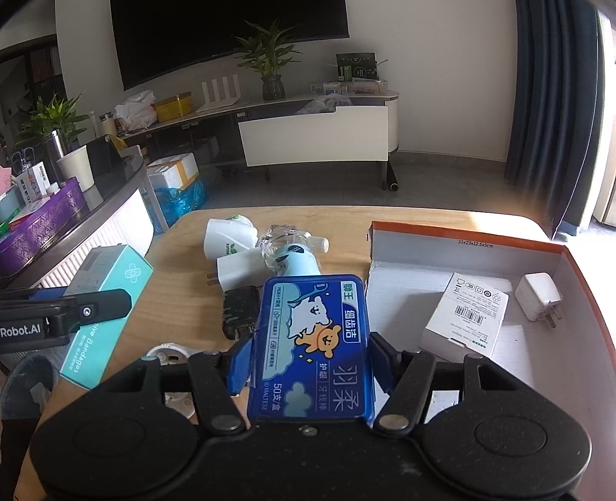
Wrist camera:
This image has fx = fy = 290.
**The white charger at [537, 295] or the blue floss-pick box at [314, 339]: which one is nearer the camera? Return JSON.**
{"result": "blue floss-pick box"}

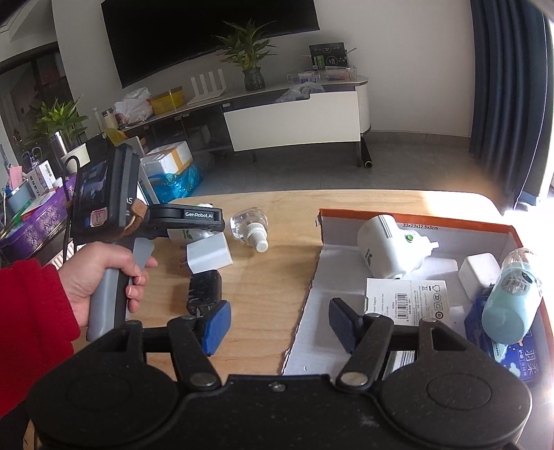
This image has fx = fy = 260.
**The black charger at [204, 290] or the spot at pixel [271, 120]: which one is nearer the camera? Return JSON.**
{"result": "black charger at [204, 290]"}

